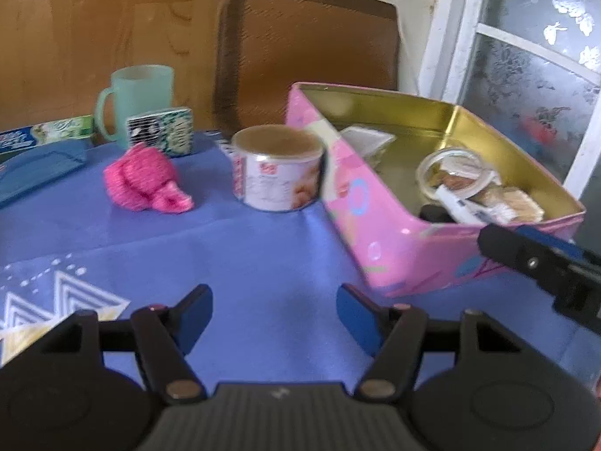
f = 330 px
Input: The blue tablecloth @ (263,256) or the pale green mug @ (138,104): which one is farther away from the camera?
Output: the pale green mug
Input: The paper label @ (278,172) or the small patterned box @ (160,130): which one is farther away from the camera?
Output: the small patterned box
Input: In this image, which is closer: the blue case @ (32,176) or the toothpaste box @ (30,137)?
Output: the blue case
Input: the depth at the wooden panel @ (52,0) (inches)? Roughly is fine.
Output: ~11 inches
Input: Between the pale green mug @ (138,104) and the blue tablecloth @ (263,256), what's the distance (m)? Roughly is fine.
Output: ~0.25 metres
